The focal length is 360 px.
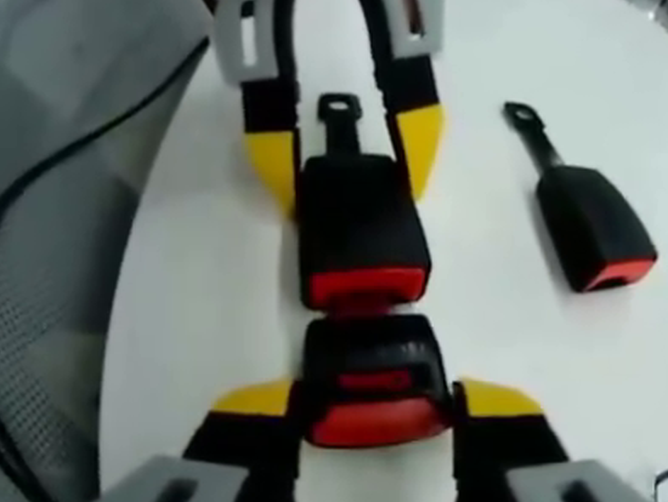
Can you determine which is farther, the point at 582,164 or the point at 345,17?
the point at 345,17

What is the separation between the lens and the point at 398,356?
11.9 cm

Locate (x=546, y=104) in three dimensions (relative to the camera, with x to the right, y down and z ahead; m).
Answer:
(0.180, -0.123, 0.249)

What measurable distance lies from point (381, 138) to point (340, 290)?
0.12 metres

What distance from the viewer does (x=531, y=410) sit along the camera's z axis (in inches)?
3.16

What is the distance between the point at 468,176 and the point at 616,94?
0.909ft

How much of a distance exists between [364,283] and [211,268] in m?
0.08

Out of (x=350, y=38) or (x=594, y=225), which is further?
(x=350, y=38)

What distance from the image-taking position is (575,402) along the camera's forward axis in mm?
127

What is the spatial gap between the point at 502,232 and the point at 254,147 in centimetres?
13.3

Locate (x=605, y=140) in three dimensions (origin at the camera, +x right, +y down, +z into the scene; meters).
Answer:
(0.229, -0.090, 0.229)

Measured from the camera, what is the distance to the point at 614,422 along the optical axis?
4.68 inches

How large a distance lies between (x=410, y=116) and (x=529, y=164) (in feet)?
0.38

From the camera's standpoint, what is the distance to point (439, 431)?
112mm

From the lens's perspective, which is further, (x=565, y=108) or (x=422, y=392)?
(x=565, y=108)

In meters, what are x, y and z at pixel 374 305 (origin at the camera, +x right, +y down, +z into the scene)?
(0.016, 0.021, 0.138)

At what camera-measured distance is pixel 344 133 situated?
8.00 inches

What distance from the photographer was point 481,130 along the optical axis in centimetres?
22.3

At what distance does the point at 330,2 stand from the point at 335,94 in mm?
219

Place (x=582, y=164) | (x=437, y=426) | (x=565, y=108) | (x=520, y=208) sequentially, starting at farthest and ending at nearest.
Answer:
1. (x=565, y=108)
2. (x=582, y=164)
3. (x=520, y=208)
4. (x=437, y=426)

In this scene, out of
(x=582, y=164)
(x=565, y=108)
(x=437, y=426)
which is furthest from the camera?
(x=565, y=108)

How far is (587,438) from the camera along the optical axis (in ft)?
0.39

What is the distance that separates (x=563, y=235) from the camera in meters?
0.16
